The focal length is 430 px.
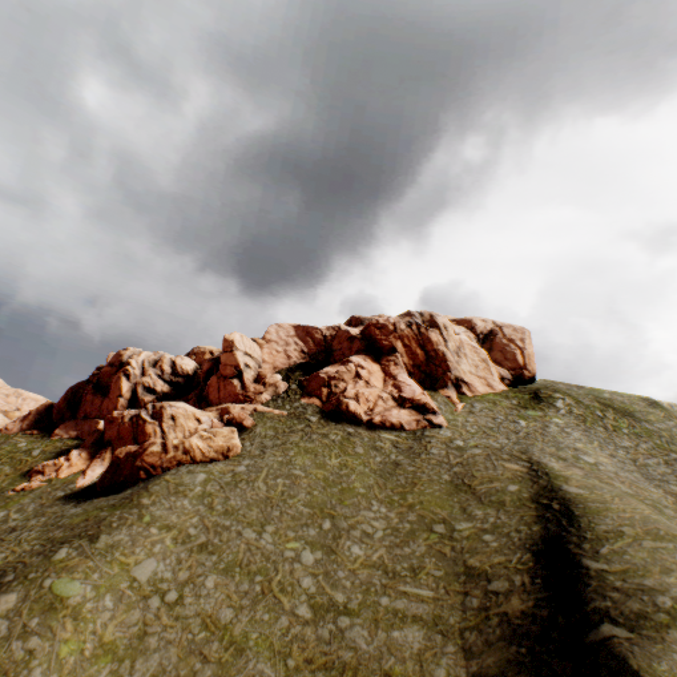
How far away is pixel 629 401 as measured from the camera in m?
56.1

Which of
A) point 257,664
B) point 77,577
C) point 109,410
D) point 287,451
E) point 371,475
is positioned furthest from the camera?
point 109,410

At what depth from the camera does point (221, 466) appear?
110ft

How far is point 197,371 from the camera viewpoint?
57.9m

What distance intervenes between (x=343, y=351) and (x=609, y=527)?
113ft

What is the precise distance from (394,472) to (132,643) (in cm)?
2176

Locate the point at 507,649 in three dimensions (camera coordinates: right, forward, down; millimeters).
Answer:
(6566, 17243, 12331)

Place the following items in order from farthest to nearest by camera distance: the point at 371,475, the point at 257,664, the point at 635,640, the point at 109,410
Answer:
the point at 109,410 → the point at 371,475 → the point at 257,664 → the point at 635,640

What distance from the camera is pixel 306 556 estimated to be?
2448 centimetres

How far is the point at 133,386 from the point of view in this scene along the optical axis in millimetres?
51681

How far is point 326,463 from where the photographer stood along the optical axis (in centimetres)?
3509

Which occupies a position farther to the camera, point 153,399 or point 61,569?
point 153,399

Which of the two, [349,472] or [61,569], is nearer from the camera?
[61,569]

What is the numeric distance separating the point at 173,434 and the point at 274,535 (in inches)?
760

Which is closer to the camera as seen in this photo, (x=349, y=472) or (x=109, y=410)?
(x=349, y=472)

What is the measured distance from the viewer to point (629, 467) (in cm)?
3885

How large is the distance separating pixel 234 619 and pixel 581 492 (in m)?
22.4

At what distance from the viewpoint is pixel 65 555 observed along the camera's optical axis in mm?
21586

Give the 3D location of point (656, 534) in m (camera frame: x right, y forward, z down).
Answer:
(14.98, 21.43, 9.38)

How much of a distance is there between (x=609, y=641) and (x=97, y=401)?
173 ft

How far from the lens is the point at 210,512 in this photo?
1070 inches

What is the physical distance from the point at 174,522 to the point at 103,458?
17373 mm

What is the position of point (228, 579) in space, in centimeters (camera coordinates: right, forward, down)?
(-601, 2235, 1303)
